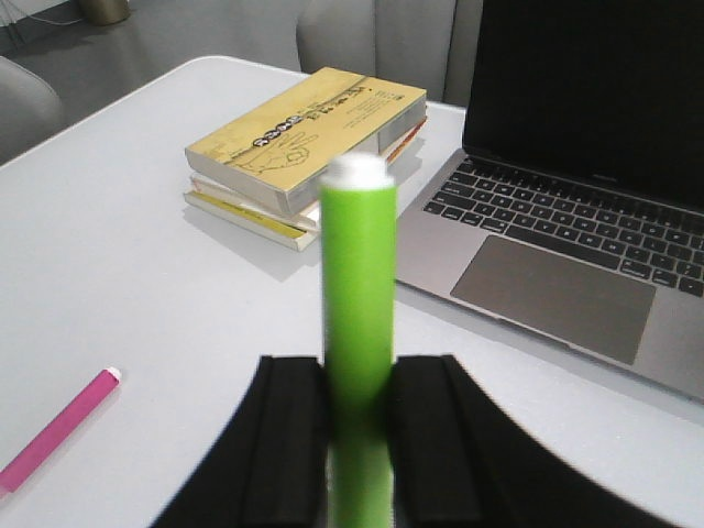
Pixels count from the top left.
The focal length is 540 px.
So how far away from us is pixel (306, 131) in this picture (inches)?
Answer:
21.0 in.
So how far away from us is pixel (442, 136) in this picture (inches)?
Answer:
24.8 in.
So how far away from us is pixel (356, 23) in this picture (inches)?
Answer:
36.7 in.
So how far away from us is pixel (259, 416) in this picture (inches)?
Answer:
3.6 in.
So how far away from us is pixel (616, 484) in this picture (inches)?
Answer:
13.0 in.
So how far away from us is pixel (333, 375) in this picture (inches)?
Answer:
4.1 in.
